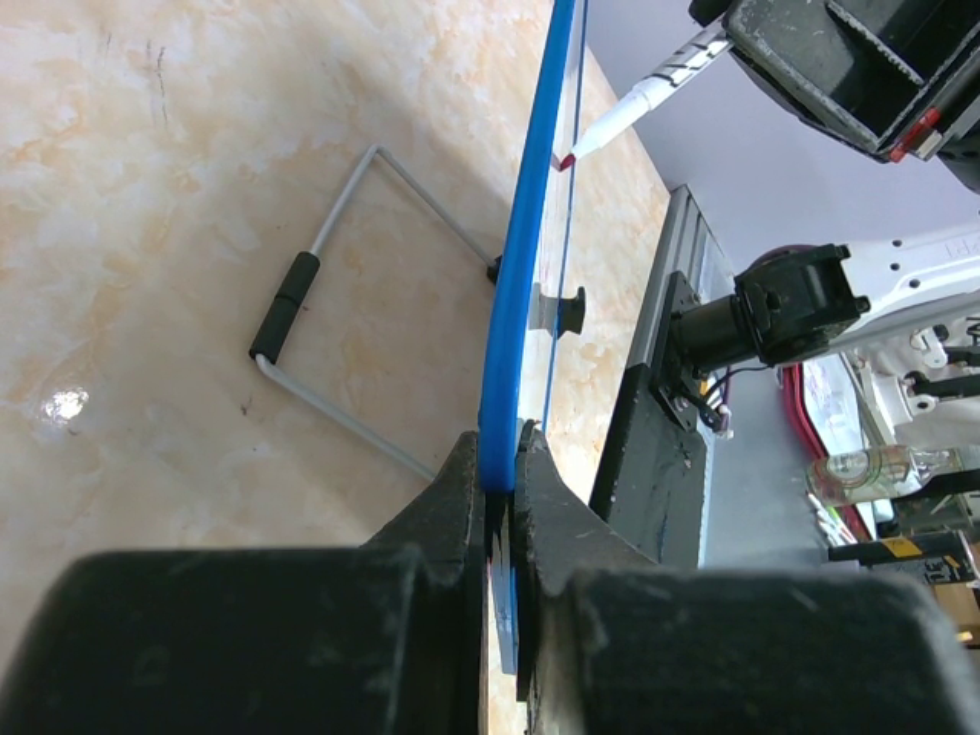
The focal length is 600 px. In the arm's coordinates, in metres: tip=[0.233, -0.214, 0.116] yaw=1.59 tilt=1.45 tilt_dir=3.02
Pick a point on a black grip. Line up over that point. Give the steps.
Black grip: pixel (297, 282)
Going straight down, the gripper lands at: (278, 522)
Gap right in the picture ≈ -0.014 m (as if seen from straight overhead; perspective puts the point's pixel right of the landing spot)
Gap up in the picture ≈ 0.094 m
Picture right, in the arm's axes = (cos(yaw), sin(yaw)) = (cos(1.59), sin(1.59)) = (-0.019, 1.000)
Picture up, in the arm's axes = (-sin(yaw), cos(yaw)) = (-1.000, -0.019)
Move = gap right × picture right + gap up × picture up = -0.014 × (-0.019, 1.000) + 0.094 × (-1.000, -0.019) = (-0.094, -0.016) m
New position = tip + move = (0.233, -0.214) + (-0.094, -0.016) = (0.139, -0.230) m
Length of the move = √((-0.094)² + (-0.016)²) = 0.095 m
Already lined up (within 0.02 m)? 0.095 ≥ 0.02, so no
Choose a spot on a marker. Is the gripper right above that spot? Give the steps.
Marker: pixel (709, 45)
Going straight down, the gripper lands at: (278, 522)
Gap right in the picture ≈ 0.027 m
Gap up in the picture ≈ 0.127 m
Picture right, in the arm's axes = (cos(yaw), sin(yaw)) = (cos(1.59), sin(1.59)) = (-0.019, 1.000)
Picture up, in the arm's axes = (-sin(yaw), cos(yaw)) = (-1.000, -0.019)
Move = gap right × picture right + gap up × picture up = 0.027 × (-0.019, 1.000) + 0.127 × (-1.000, -0.019) = (-0.128, 0.025) m
New position = tip + move = (0.233, -0.214) + (-0.128, 0.025) = (0.105, -0.189) m
Length of the move = √((-0.128)² + 0.025²) = 0.130 m
Lined up (within 0.02 m)? 0.130 ≥ 0.02, so no
